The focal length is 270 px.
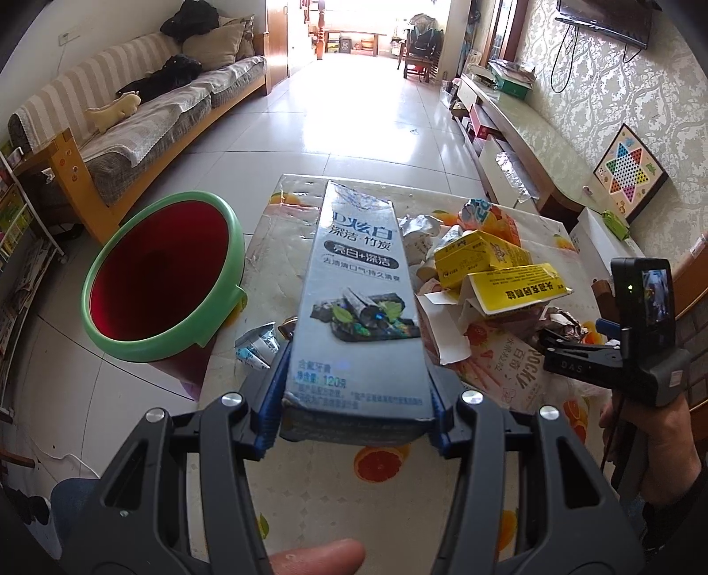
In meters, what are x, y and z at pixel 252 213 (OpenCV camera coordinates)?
(-0.388, -0.250, 0.994)

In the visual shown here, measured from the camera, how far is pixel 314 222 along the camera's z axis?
0.357 metres

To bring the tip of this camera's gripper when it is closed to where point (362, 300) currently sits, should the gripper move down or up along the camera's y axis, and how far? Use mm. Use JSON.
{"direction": "up", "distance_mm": 26}

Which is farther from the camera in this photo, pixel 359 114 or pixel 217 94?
pixel 359 114

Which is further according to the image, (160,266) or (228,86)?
(228,86)

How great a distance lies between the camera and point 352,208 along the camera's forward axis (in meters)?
0.155

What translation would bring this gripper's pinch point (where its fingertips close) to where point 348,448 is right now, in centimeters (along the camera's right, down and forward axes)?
(-0.3, 11.5, 7.5)

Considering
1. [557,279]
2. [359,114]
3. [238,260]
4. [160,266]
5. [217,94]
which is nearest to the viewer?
[557,279]

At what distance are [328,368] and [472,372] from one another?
175 millimetres

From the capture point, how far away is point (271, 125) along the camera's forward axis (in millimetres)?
1473

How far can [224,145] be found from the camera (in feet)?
4.309

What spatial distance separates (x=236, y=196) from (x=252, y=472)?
1.088 metres

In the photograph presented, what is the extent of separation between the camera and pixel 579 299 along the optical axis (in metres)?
0.315

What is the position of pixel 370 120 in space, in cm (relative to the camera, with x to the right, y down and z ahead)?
(11.5, -104.2, 158.8)

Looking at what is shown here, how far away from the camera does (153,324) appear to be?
378 mm

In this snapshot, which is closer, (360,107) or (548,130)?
(548,130)

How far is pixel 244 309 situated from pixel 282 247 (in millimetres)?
94

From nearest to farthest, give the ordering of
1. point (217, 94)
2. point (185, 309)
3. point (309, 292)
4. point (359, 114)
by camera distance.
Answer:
point (309, 292) → point (185, 309) → point (217, 94) → point (359, 114)

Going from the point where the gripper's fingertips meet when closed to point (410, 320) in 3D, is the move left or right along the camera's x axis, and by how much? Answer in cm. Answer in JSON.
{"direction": "right", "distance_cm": 2.3}

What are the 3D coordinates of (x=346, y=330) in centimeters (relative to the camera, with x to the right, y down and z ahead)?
(-0.2, 1.9, 9.6)

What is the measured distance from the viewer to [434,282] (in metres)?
0.269

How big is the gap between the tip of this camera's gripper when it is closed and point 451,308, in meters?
0.130

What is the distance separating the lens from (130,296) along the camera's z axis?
0.328 meters

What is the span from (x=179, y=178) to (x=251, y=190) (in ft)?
1.554

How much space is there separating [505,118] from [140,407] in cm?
171.4

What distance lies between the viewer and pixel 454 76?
2.353 meters

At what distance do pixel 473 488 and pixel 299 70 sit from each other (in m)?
3.510
